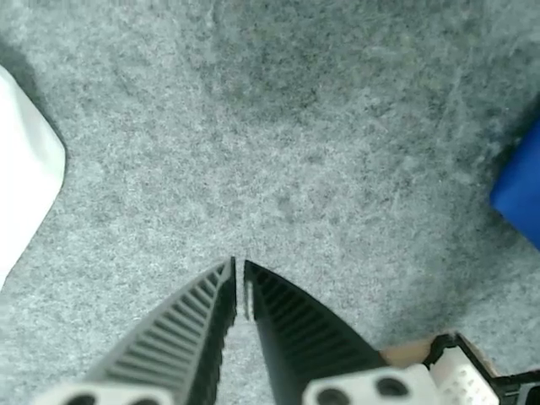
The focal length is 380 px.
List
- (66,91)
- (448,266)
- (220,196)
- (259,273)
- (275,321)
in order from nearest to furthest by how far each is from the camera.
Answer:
(275,321) < (259,273) < (66,91) < (220,196) < (448,266)

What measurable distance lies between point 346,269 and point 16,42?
186 mm

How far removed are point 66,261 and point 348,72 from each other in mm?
169

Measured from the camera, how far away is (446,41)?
0.165 metres

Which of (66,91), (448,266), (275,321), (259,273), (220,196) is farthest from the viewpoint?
(448,266)

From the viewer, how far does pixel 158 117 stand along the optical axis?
0.558 ft

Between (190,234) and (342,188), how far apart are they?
0.267 ft

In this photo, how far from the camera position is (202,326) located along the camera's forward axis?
9.5 cm

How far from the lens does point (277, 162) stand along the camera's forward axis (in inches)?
7.21

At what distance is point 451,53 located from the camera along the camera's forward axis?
0.167 m

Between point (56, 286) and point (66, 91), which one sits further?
point (56, 286)

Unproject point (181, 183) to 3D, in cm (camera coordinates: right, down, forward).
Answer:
(-4.2, -1.0, 18.5)

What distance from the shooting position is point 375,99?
173 mm

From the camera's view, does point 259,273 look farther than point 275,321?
Yes

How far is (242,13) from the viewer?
154 millimetres

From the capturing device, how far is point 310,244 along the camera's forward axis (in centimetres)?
20.3

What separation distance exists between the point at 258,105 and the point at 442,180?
0.101 m

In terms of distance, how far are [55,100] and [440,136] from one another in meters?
0.176

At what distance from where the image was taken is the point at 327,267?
0.689 feet

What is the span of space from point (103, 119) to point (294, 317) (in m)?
0.124

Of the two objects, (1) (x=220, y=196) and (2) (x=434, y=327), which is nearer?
(1) (x=220, y=196)

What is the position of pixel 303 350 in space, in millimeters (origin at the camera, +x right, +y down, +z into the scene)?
(8, 34, 89)

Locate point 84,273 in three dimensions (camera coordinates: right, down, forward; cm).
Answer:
(-9.8, 3.7, 20.4)
